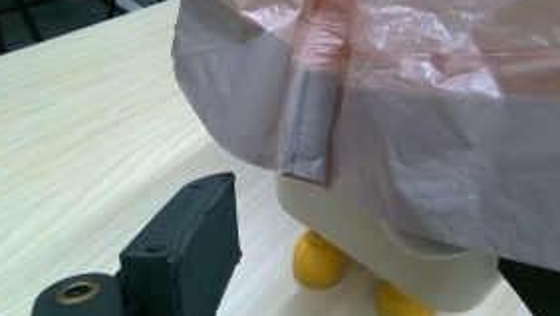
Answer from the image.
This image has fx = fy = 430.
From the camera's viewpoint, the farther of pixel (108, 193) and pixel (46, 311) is pixel (108, 193).
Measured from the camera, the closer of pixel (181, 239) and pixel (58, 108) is pixel (181, 239).
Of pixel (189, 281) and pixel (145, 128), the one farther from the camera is pixel (145, 128).
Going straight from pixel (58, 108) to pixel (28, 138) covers two inches.
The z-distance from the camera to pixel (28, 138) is sixteen inches.
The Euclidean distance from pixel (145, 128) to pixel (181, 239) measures fifteen inches.
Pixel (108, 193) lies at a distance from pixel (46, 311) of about twelve inches.
